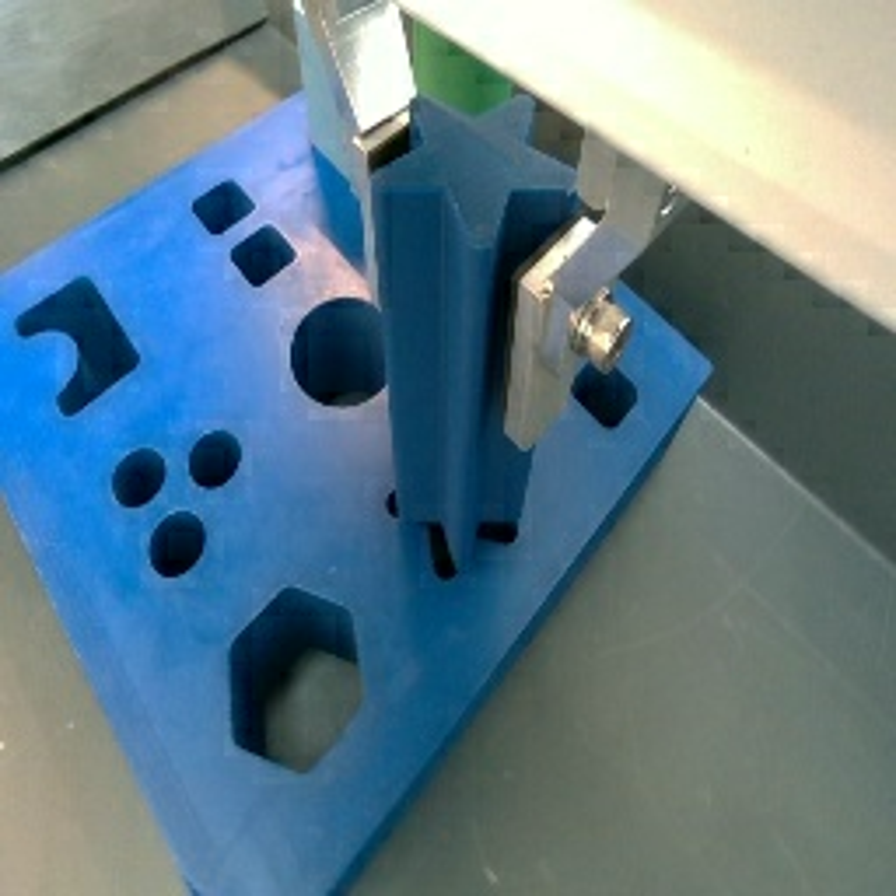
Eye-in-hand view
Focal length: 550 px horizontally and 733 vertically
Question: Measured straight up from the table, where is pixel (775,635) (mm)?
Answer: 0 millimetres

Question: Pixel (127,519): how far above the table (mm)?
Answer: 50 millimetres

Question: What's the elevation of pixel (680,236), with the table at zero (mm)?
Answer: 45 millimetres

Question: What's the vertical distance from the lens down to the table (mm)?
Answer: 222 millimetres

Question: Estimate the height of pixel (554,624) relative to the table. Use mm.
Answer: 0 millimetres

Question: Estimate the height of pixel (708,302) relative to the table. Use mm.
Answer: 32 millimetres

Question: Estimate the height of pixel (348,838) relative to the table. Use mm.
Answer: 50 millimetres

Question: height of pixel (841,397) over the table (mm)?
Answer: 36 millimetres

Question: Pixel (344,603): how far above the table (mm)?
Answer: 50 millimetres

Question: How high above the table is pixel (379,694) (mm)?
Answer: 50 millimetres

